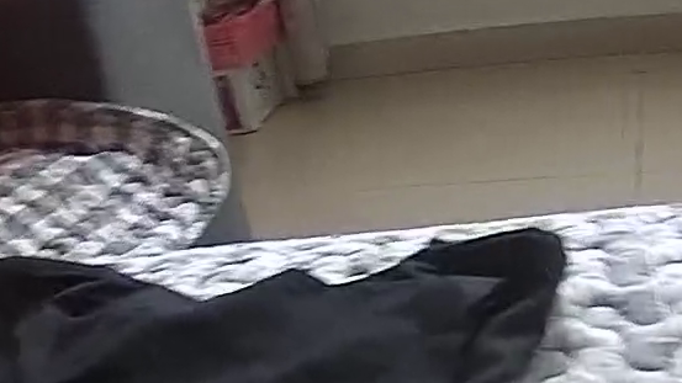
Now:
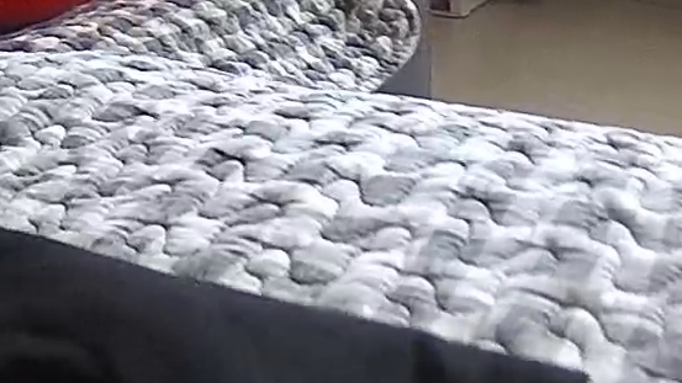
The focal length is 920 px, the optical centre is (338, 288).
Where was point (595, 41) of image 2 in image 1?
[387, 123]
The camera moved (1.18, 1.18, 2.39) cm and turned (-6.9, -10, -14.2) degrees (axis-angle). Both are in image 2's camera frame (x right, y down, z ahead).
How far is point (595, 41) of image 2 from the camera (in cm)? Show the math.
Same point in image 1: (387, 123)
Lens distortion: too large to triangulate
Depth by eye ≈ 177.7 cm
